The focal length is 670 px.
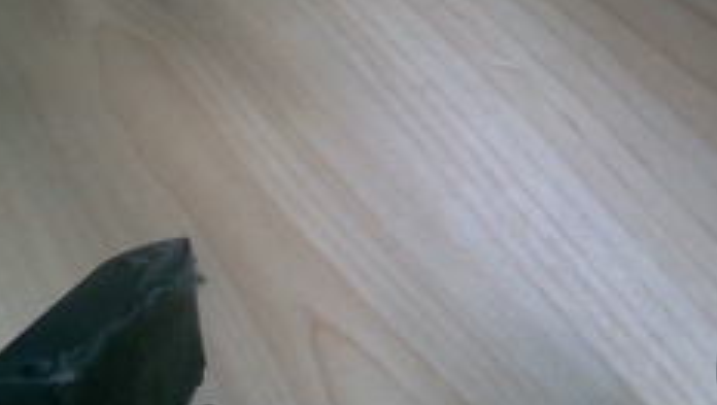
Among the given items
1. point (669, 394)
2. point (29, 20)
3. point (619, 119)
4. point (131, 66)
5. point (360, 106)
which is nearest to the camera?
point (669, 394)

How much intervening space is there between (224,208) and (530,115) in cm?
8.3

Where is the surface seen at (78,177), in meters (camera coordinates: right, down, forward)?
(-0.079, -0.007, 0.198)

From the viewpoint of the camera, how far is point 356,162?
17.7cm

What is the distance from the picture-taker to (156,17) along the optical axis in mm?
220

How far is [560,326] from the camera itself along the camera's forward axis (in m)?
0.145

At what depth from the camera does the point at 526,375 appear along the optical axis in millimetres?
142

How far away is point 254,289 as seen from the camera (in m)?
0.168

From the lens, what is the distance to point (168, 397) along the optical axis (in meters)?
0.084

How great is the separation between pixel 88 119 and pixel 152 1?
0.045 m

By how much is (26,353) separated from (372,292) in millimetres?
99

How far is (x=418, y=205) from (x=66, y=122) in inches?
4.47

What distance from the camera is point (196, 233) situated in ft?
0.590

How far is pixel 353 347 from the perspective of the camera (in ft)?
0.508

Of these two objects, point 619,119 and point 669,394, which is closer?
point 669,394

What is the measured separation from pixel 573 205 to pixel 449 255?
0.032m

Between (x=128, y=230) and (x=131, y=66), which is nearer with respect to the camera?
(x=128, y=230)

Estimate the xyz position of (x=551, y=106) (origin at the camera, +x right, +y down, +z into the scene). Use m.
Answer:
(0.049, -0.024, 0.170)

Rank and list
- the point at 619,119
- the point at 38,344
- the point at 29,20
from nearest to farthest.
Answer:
1. the point at 38,344
2. the point at 619,119
3. the point at 29,20

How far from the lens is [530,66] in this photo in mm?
176

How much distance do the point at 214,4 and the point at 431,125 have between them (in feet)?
0.279

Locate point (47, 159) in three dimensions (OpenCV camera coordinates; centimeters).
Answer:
(-9.1, -1.2, 20.5)

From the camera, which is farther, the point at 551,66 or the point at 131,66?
the point at 131,66
